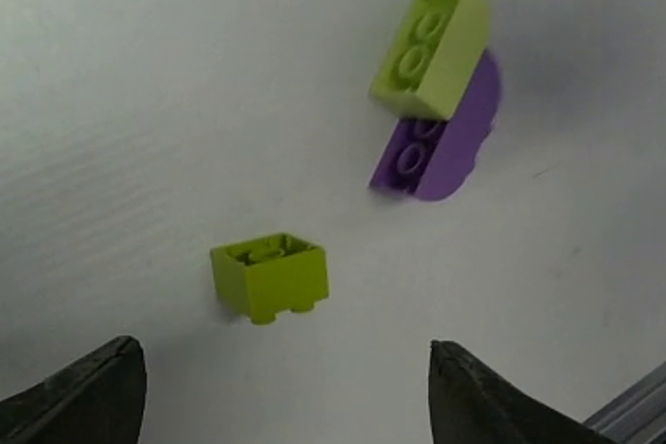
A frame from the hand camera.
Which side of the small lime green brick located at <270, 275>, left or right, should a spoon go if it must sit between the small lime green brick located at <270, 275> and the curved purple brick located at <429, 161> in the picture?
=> Right
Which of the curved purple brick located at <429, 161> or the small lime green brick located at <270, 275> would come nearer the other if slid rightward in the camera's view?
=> The small lime green brick
